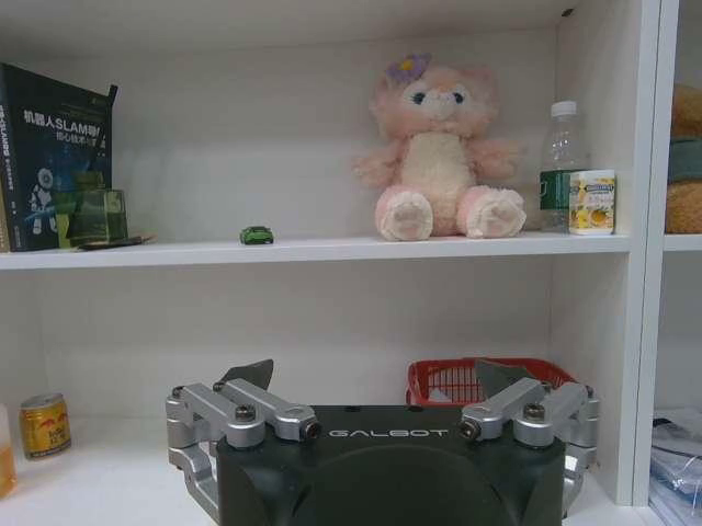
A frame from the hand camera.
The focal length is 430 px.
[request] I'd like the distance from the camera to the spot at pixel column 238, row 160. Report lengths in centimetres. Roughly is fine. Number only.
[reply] 75
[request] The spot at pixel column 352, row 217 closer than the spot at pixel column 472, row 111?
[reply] No.
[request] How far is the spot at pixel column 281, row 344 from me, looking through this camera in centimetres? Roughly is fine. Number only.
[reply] 79
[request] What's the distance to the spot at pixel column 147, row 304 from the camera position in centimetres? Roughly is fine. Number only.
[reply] 80
